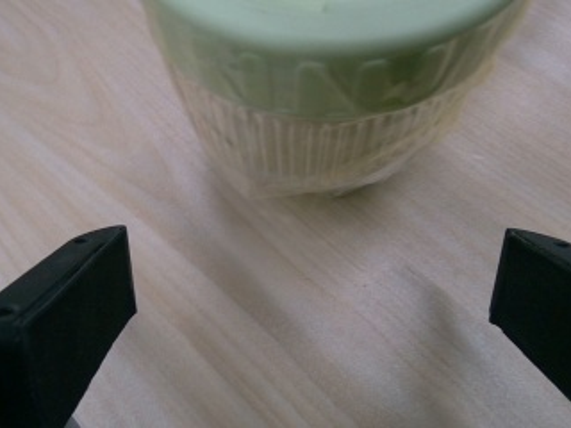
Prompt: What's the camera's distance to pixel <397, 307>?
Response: I'd estimate 11.9 cm.

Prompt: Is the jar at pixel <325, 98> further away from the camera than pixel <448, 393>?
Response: No

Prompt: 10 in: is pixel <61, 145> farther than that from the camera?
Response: No

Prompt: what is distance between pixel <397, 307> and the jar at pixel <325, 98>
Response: It comes to 7.6 cm.

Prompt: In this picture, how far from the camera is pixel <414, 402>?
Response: It's about 11.0 cm away.

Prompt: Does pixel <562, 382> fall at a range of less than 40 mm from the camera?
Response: No

